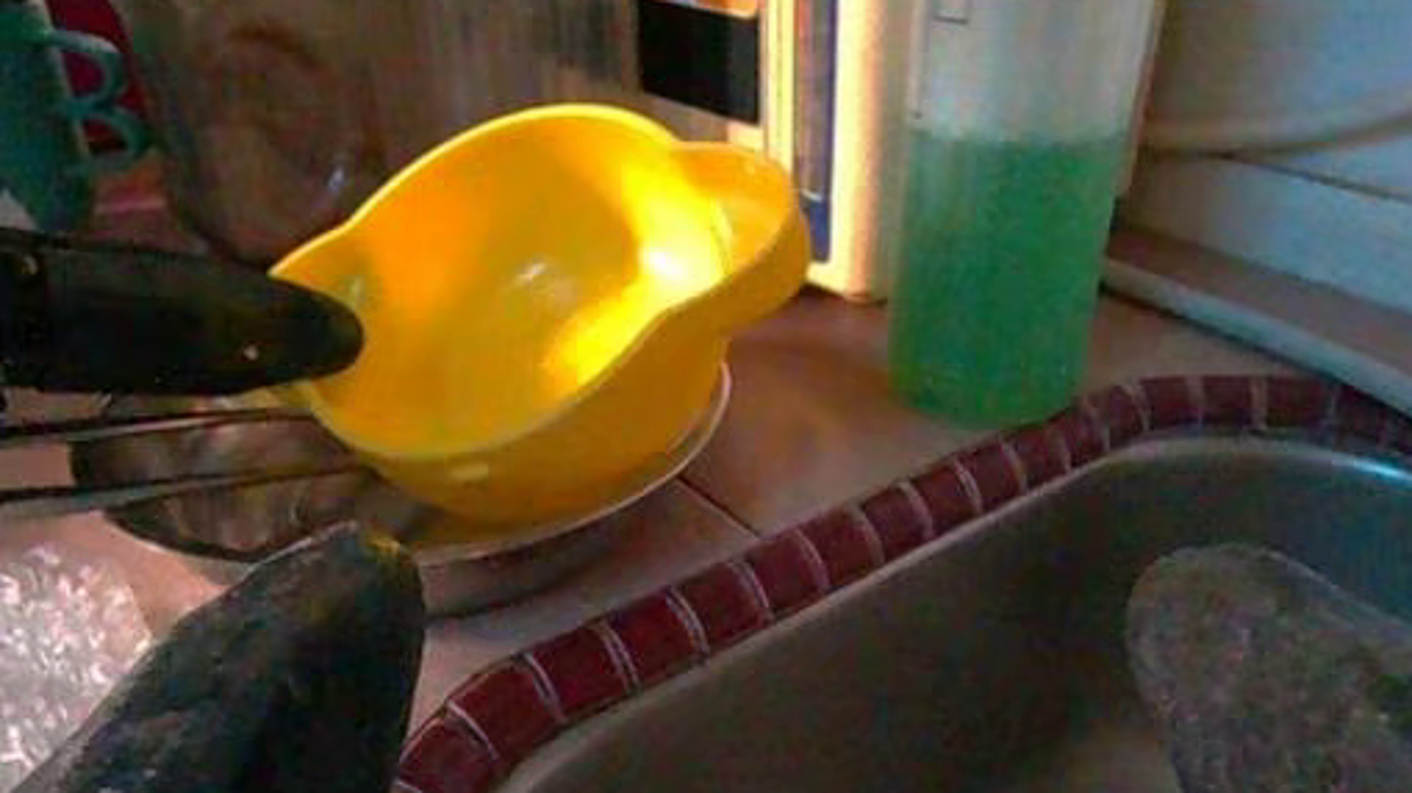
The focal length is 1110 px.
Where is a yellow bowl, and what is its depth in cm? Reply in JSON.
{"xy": [553, 278], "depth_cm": 30.4}
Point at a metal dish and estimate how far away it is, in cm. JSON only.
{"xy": [478, 567], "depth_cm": 25.0}
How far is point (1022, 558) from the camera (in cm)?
33.0
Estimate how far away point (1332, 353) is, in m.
0.343
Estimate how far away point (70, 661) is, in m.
0.222
